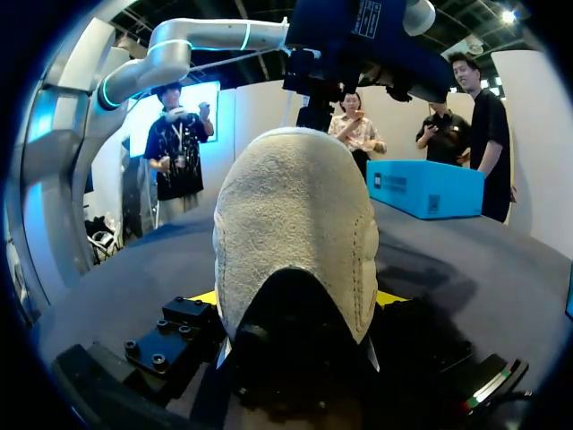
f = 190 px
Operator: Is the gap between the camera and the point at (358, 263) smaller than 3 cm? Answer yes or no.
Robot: No
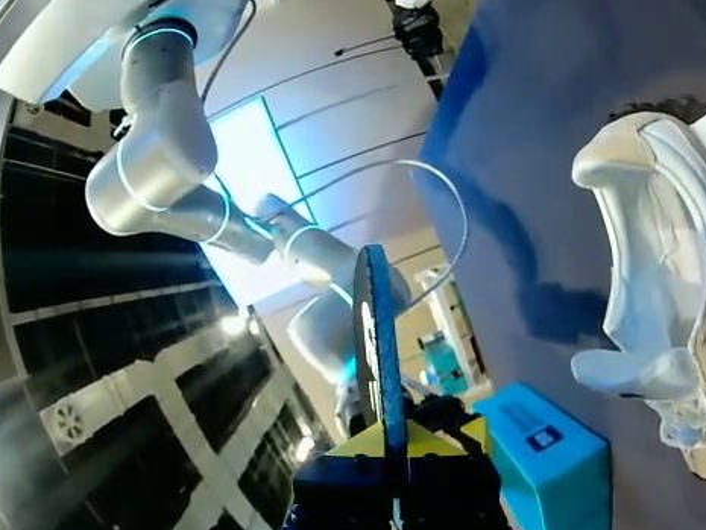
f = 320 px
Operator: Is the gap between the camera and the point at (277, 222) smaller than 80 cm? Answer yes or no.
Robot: Yes
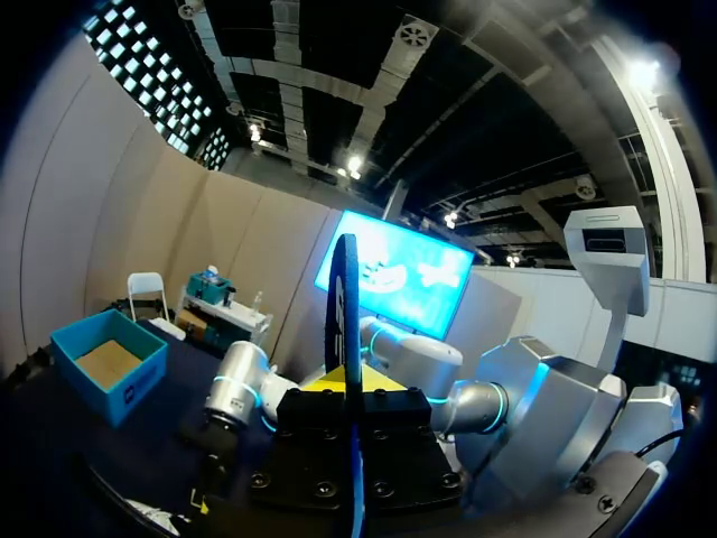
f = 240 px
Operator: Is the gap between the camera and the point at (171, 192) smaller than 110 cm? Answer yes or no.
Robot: No
